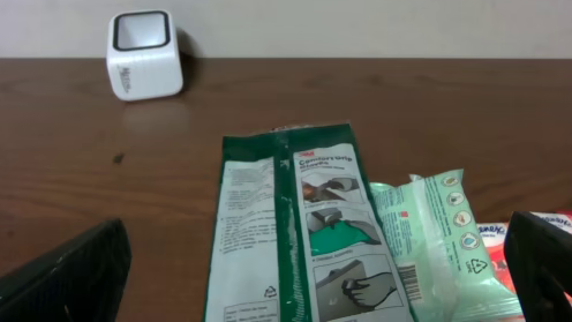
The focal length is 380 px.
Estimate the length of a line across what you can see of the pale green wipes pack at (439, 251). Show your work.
True size ~ 5.7 cm
Edges: (398, 267), (479, 236)
Size in pixels = sqrt((479 - 398)**2 + (267 - 236)**2) = 87 px
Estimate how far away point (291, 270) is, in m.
0.254
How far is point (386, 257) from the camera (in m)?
0.251
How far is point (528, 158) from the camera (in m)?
0.393
